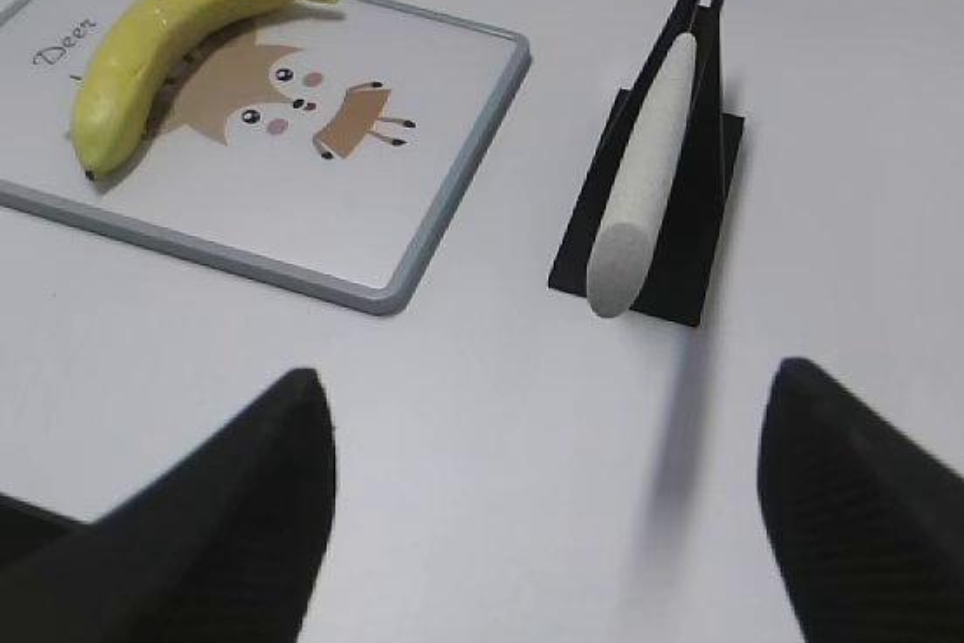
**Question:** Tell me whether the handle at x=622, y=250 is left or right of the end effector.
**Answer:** right

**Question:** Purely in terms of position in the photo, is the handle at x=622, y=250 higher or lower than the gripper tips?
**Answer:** higher

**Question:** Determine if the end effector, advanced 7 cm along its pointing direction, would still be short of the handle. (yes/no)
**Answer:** yes

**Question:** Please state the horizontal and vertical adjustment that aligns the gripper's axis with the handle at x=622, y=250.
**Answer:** 2.4 cm to the right / 3.6 cm down

